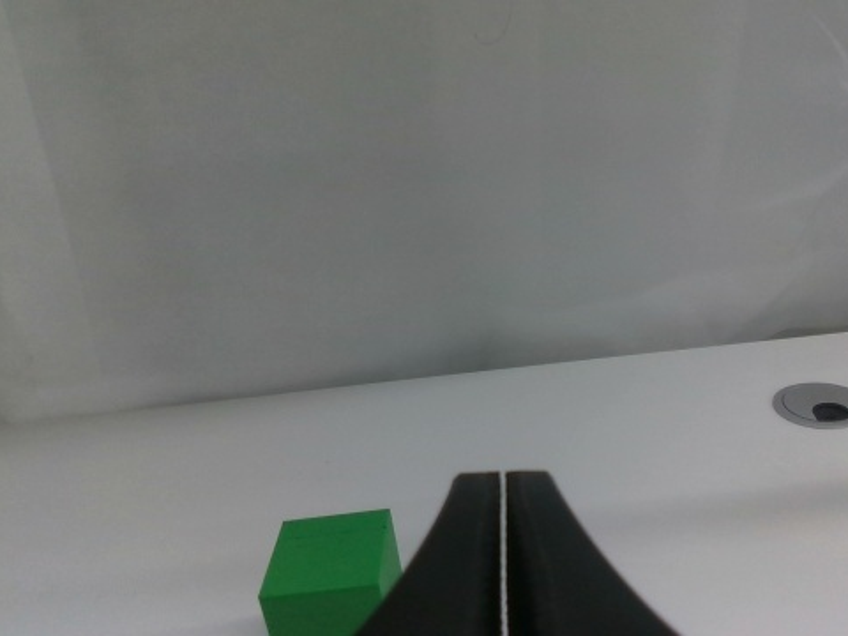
Horizontally in the frame, is the green cube near (333, 571) to the right or left of the hand?

left

is the round grey grommet left of my fingertips?

no

hey, quick one: if someone slid the round grey grommet over to the green cube near (333, 571), would it be getting closer to the camera or farther from it?

closer

Hey, in this wrist-cam shot, is the round grey grommet down or up from the green cube near (333, 571)?

up

